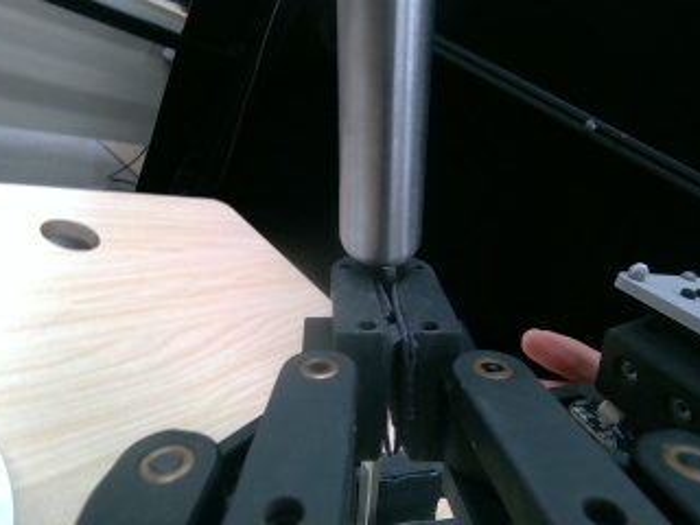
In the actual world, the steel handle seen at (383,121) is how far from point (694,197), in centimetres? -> My estimate is 105.8 centimetres.
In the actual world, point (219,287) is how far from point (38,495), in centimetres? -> My estimate is 26.3 centimetres.
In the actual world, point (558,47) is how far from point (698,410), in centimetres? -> My estimate is 103.4 centimetres.
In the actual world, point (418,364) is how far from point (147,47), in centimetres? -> My estimate is 175.3 centimetres.
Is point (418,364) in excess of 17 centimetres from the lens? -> No
